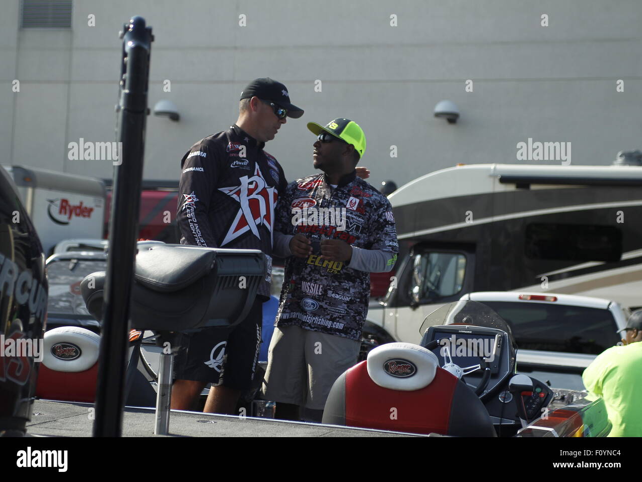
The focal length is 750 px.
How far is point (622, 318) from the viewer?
687 cm

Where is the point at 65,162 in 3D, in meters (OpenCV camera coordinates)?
(-6.28, -1.94, 18.40)

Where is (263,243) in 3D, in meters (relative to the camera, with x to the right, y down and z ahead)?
(-0.27, 0.01, 3.44)

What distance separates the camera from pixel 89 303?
2123mm

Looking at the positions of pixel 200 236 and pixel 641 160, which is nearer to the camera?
pixel 200 236

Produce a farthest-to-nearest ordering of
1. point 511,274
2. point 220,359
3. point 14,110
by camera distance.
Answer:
1. point 14,110
2. point 511,274
3. point 220,359

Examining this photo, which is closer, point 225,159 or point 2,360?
point 2,360

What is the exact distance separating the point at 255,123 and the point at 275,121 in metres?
0.10

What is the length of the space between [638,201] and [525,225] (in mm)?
1350

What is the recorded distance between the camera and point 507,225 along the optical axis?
939cm

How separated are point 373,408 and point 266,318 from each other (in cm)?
391

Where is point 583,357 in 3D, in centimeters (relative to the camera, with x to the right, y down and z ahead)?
(238, 105, 678)

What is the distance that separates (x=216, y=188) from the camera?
3420 millimetres

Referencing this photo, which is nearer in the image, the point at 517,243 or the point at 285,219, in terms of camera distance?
the point at 285,219

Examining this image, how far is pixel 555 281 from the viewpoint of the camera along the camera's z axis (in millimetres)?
9274

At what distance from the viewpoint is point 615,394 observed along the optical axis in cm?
361

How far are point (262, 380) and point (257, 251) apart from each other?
262cm

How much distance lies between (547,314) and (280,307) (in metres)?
4.05

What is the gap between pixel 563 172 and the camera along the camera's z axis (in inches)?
363

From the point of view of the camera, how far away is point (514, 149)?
632 inches

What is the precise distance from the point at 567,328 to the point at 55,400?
5627 millimetres

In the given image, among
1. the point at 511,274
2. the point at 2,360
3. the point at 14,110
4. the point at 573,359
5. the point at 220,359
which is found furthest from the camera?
the point at 14,110

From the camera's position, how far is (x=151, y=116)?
18.0m
